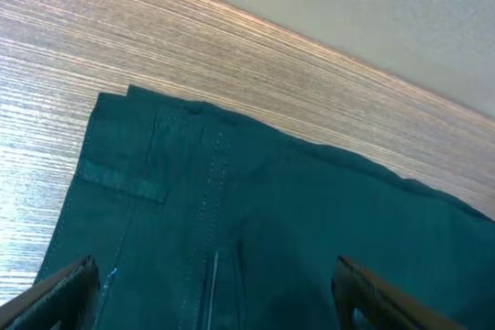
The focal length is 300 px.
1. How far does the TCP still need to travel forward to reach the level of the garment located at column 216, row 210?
About 102 millimetres, forward only.
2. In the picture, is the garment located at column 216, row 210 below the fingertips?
No.
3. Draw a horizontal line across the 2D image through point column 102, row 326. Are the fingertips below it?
No.
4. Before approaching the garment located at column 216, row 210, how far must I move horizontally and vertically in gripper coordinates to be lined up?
It's 1 millimetre to the left and 47 millimetres down.
